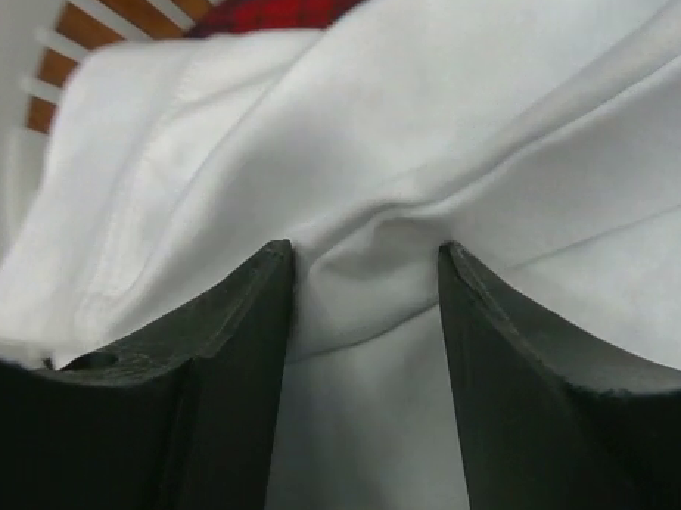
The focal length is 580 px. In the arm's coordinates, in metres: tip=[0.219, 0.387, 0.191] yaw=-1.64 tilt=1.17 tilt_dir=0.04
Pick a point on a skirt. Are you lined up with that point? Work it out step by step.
Skirt: at (475, 117)
Going straight down, the gripper lands at: (362, 254)
Error right in the image ~ 0.031 m
Error up in the image ~ 0.030 m
Image right, in the arm's axes = (cos(yaw), sin(yaw)) = (cos(-1.64), sin(-1.64)) = (-0.069, -0.998)
Image up, in the arm's axes = (-sin(yaw), cos(yaw)) = (0.998, -0.069)
Move = error right * image right + error up * image up = 0.031 * (-0.069, -0.998) + 0.030 * (0.998, -0.069) = (0.028, -0.033) m
New position = tip + move = (0.219, 0.387) + (0.028, -0.033) = (0.247, 0.354) m
Length of the move = sqrt(0.028**2 + (-0.033)**2) = 0.043 m
Lined up (within 0.02 m)? 0.043 >= 0.02, so no
